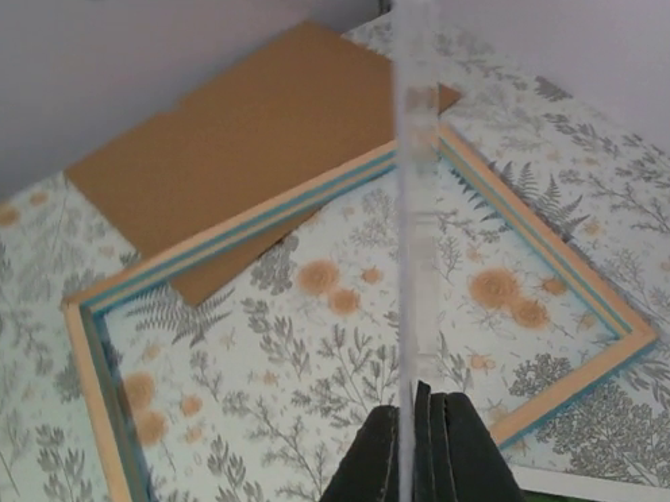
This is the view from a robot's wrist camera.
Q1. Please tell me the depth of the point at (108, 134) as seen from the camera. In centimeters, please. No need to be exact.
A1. approximately 83 cm

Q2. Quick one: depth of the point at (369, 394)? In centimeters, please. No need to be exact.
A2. approximately 50 cm

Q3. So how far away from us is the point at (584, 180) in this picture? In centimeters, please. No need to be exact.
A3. approximately 59 cm

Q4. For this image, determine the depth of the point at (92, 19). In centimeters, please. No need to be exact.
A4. approximately 72 cm

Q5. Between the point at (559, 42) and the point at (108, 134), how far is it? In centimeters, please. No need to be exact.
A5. approximately 61 cm

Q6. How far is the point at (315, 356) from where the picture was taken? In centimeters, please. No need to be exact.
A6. approximately 53 cm

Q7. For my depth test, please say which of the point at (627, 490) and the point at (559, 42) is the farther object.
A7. the point at (559, 42)

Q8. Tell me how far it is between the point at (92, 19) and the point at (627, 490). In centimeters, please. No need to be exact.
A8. approximately 75 cm

